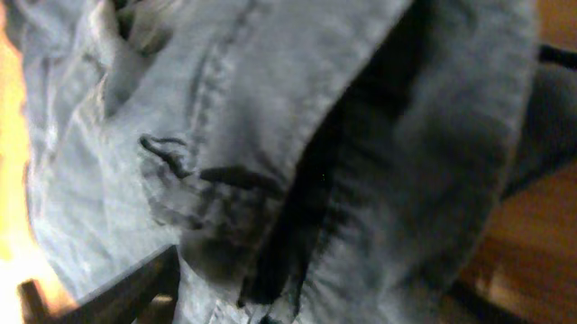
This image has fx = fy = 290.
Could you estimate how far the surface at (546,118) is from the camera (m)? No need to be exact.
0.07 meters
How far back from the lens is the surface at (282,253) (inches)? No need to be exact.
4 inches
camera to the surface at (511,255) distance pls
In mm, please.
75 millimeters
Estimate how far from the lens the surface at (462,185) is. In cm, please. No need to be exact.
8 centimeters
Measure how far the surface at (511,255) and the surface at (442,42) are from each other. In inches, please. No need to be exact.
2 inches
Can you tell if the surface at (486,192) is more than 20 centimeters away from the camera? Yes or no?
no
